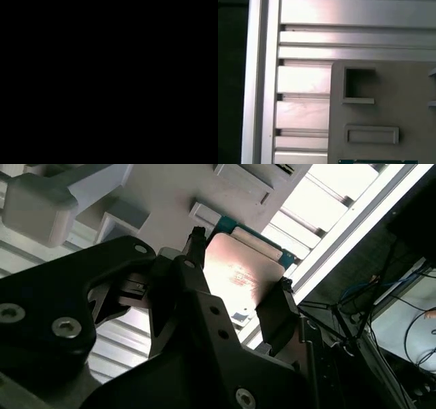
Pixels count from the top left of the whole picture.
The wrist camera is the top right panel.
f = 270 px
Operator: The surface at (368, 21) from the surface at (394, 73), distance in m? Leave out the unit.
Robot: 0.067
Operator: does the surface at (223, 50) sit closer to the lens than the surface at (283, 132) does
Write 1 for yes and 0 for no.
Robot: 0
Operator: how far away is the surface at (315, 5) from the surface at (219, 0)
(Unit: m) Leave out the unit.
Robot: 1.089
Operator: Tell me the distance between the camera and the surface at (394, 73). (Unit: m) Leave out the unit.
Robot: 0.289
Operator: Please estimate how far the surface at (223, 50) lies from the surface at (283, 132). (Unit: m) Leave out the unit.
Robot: 1.027
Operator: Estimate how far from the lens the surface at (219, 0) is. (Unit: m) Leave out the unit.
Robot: 1.259
